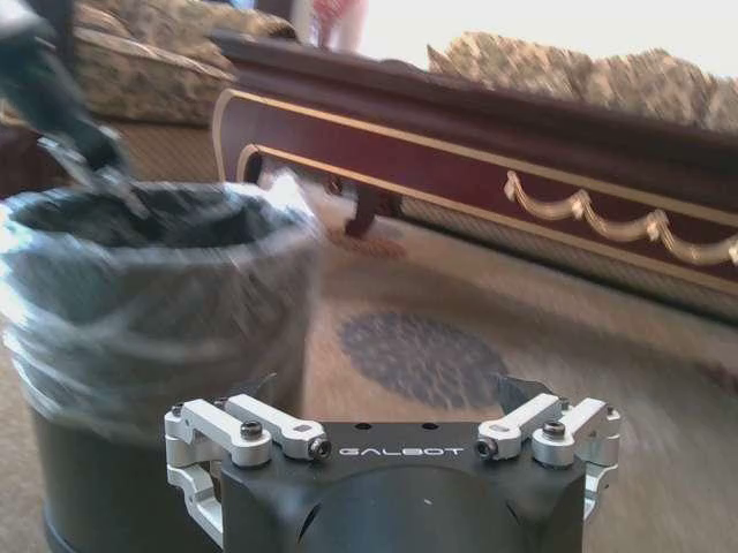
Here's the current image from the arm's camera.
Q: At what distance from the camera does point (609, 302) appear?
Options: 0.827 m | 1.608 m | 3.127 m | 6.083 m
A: 1.608 m
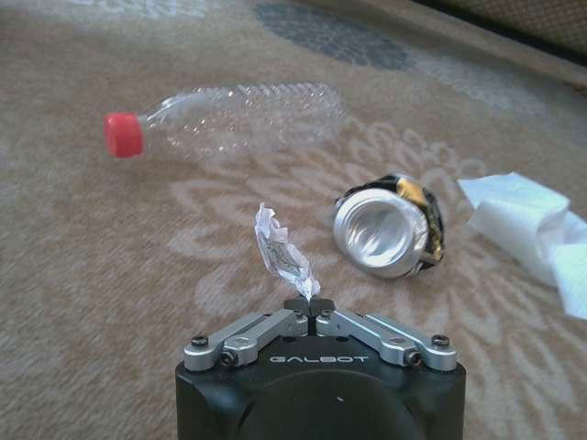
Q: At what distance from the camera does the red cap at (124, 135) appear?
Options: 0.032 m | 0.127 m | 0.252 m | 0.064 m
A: 0.252 m
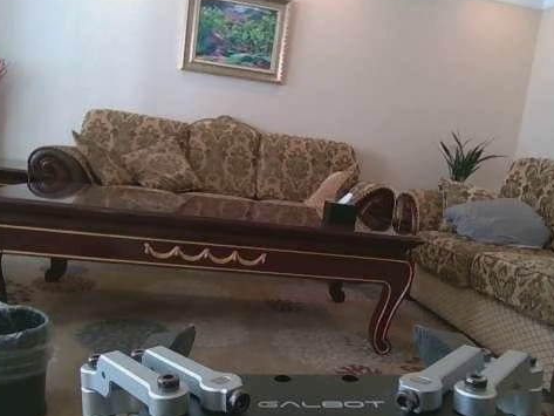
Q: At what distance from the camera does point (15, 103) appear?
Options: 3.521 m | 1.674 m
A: 3.521 m
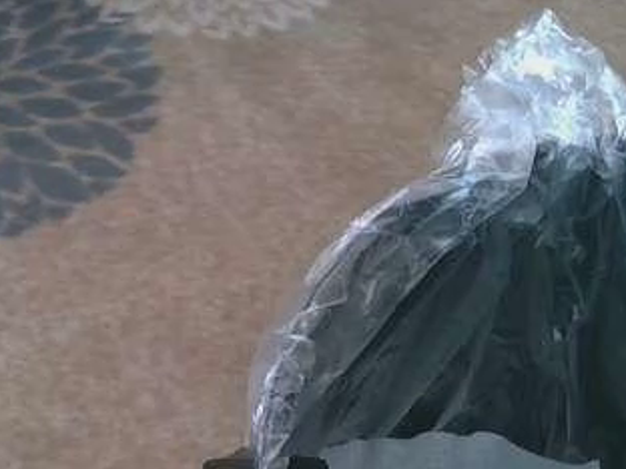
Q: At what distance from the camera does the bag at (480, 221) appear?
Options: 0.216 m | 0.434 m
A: 0.216 m
